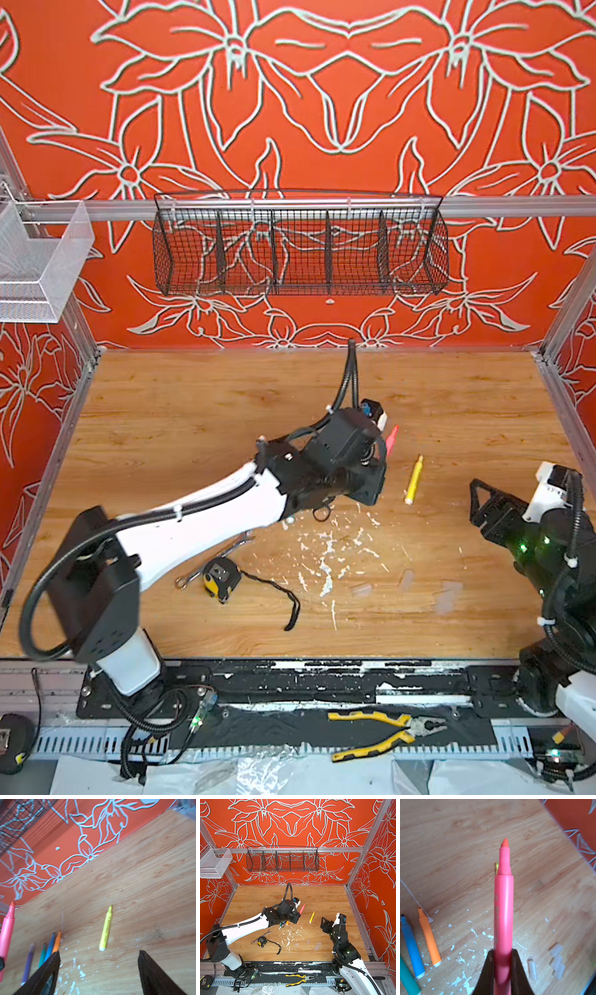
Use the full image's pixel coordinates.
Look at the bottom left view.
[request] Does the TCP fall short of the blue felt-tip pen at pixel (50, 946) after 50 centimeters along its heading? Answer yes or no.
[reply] No.
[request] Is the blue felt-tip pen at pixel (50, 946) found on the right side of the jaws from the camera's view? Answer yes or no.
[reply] No.
